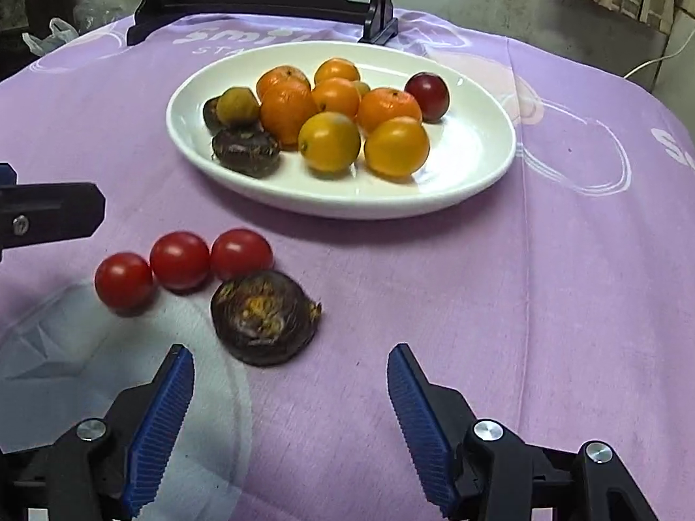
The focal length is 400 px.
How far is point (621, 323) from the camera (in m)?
0.169
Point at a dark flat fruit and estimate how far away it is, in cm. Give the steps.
Pixel: (264, 317)
Endpoints: (224, 281), (299, 352)
Span in the image = √((299 − 224)² + (352 − 281)²) = 103 px
Real span ≈ 4.6 cm
Depth = focal length × real span / span in the image = 400 × 4.6 / 103 = 17.9 cm
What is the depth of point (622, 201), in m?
0.234
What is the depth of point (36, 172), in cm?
28.0
